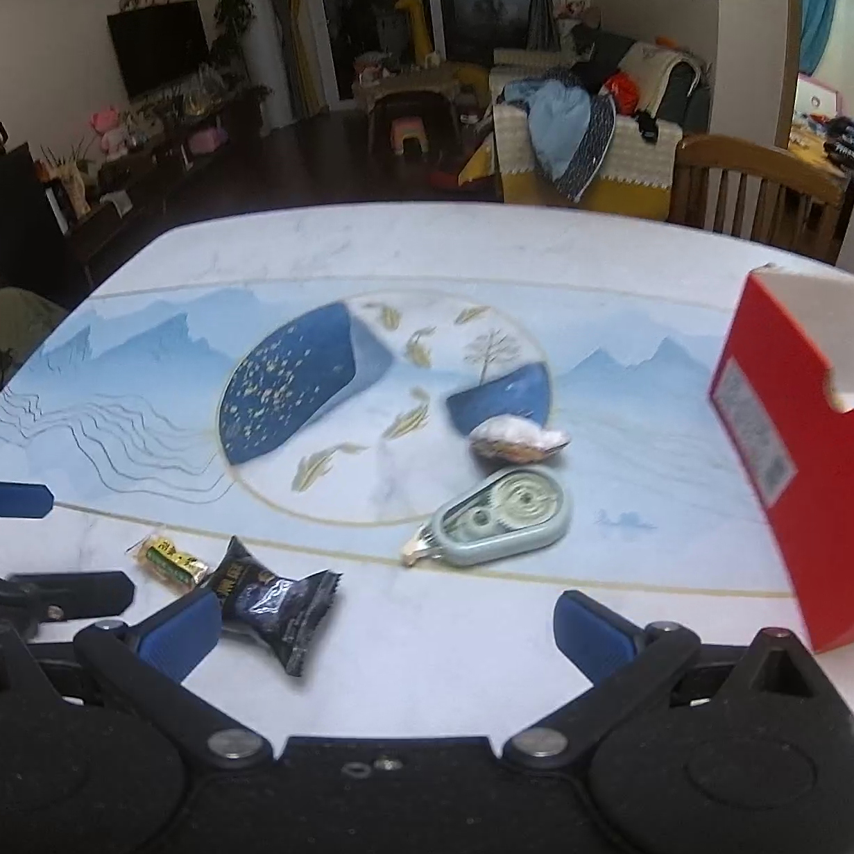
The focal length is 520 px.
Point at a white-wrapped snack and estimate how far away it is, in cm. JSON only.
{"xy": [518, 436], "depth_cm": 27.4}
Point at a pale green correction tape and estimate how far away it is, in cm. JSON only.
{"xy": [497, 521], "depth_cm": 27.2}
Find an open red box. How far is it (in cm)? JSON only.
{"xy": [817, 472], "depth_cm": 20.5}
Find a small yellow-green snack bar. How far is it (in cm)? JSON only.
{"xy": [171, 558], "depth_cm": 27.0}
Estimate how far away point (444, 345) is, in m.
0.389
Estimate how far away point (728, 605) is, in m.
0.233
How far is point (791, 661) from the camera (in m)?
0.064
